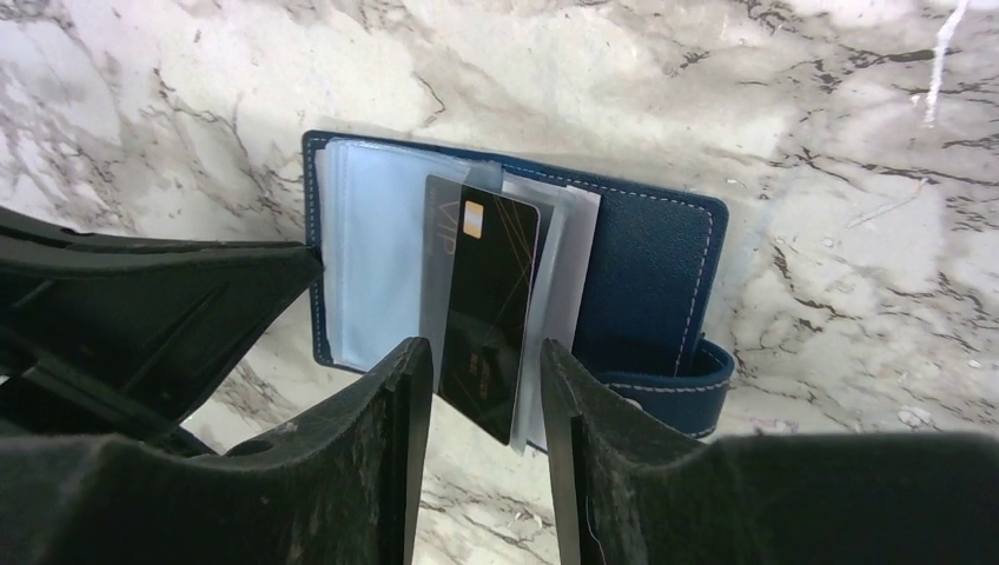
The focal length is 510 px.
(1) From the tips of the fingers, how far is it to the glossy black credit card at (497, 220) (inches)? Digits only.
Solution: 1.6
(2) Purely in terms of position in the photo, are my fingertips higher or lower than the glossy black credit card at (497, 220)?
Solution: Lower.
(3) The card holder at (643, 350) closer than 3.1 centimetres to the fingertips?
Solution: No.
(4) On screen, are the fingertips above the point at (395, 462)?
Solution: Yes.
